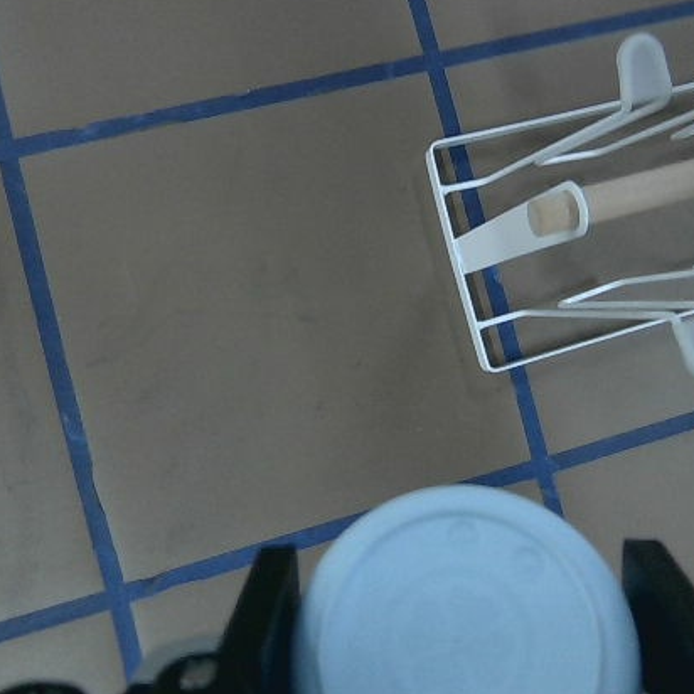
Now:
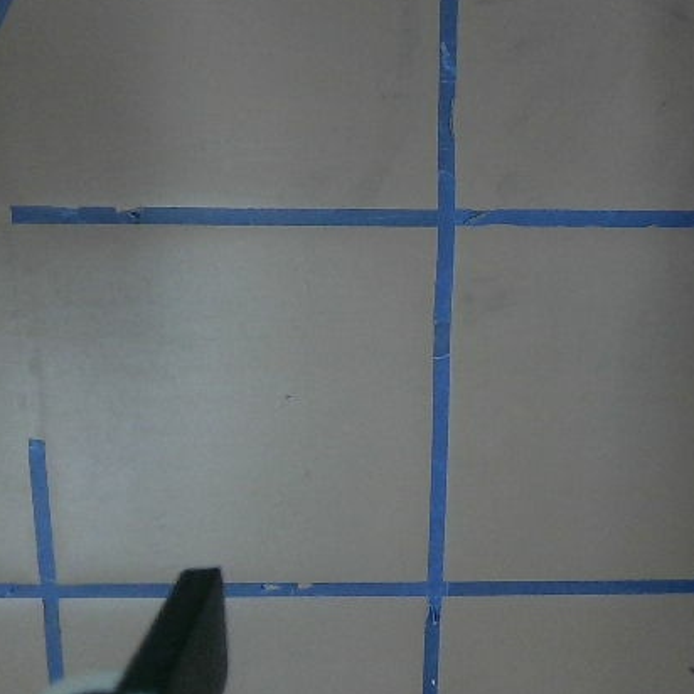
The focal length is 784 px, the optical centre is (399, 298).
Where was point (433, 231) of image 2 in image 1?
[106, 617]
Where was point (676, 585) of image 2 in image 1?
out of view
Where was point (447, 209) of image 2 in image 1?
[115, 587]
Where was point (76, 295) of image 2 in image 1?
out of view
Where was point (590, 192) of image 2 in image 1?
[270, 521]
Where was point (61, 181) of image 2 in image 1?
out of view
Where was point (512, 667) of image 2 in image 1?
out of view
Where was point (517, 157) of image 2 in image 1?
[179, 507]
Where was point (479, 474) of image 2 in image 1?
out of view
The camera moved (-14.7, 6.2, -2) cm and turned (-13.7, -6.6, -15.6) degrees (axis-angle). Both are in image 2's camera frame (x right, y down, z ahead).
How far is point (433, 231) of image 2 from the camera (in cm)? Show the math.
Same point in image 1: (106, 617)
Lens distortion: small
Without the rotation = (106, 617) rotated by (13.7, 6.6, 15.6) degrees = (173, 340)
Parallax in x = 173 - 433 = -260 px
Pixels from centre = 173 - 399 = -226 px
Depth = (focal length * move right - pixels from centre * move ahead) / parallax = (784 * (-14.7) - (-226) * (-2)) / (-260) = (-11524.8 - 452) / (-260) = -11976.8 / (-260) = 46.1 cm
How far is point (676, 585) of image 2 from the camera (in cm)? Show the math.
Same point in image 1: out of view, so can't triangulate
Depth by eye ~ 51.3 cm
